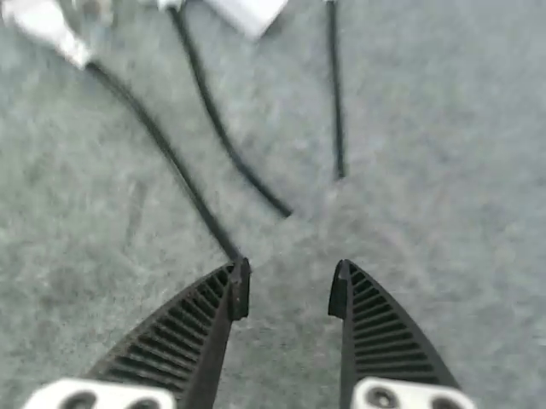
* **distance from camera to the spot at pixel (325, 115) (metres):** 0.223
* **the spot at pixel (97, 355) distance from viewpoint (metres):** 0.151
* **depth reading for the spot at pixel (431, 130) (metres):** 0.249
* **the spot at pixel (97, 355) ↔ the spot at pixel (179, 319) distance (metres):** 0.075
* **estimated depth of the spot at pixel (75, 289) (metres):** 0.154
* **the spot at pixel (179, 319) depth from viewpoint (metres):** 0.099
